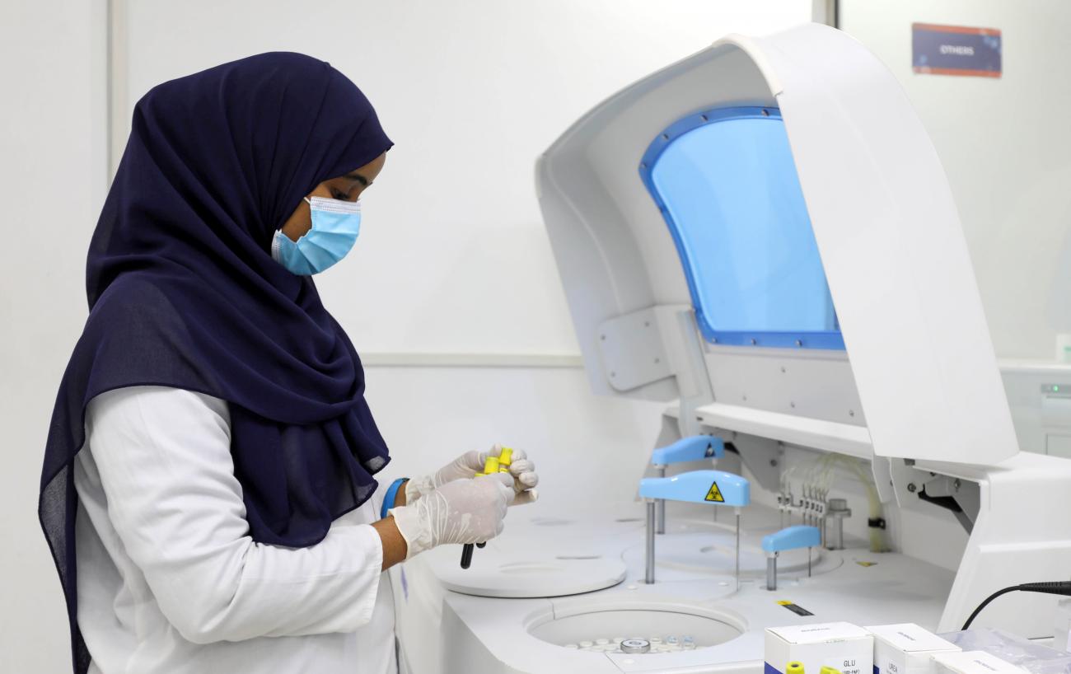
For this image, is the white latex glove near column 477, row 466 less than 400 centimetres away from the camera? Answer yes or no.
Yes
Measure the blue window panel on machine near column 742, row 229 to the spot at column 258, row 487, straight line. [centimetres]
About 89.7 centimetres
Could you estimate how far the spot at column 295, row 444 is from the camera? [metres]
About 1.442 metres
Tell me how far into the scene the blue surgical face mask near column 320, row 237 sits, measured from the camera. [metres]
About 1.482 metres
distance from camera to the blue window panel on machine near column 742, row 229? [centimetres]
About 198.2 centimetres
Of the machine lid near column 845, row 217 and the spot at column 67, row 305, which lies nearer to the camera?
The machine lid near column 845, row 217
